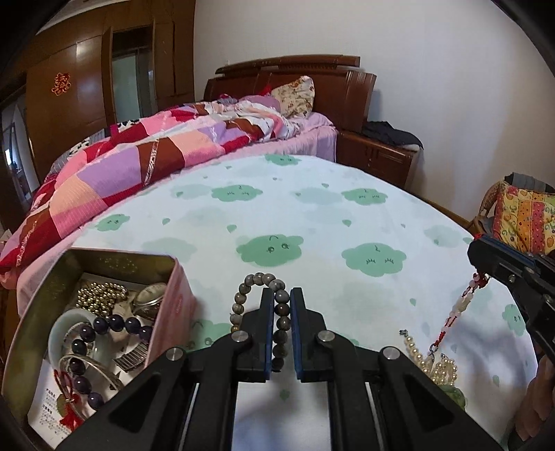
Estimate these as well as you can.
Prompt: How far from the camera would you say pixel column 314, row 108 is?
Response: 54.4in.

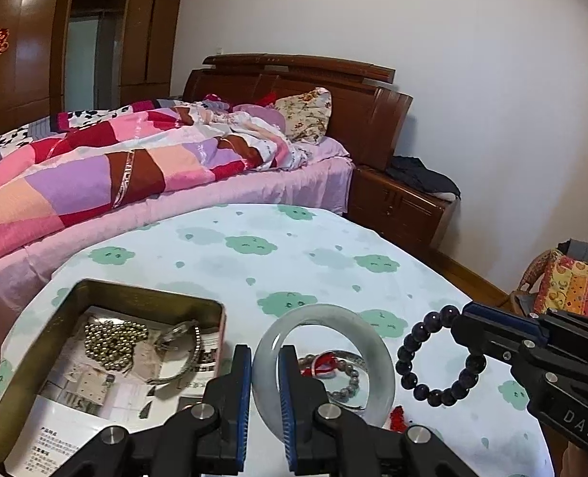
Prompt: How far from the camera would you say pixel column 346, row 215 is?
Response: 65.5in.

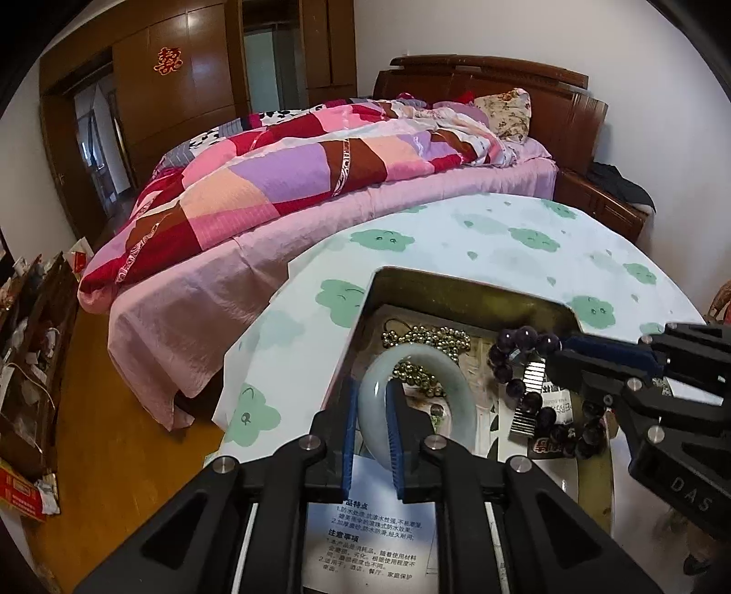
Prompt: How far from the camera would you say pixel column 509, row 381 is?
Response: 6.4in.

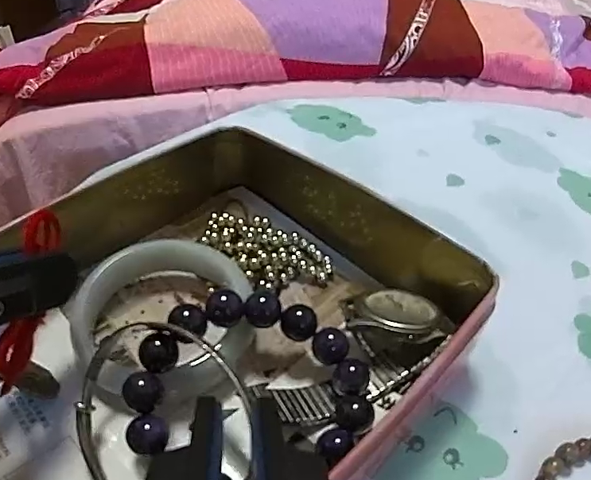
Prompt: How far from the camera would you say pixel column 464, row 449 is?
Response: 6.1in.

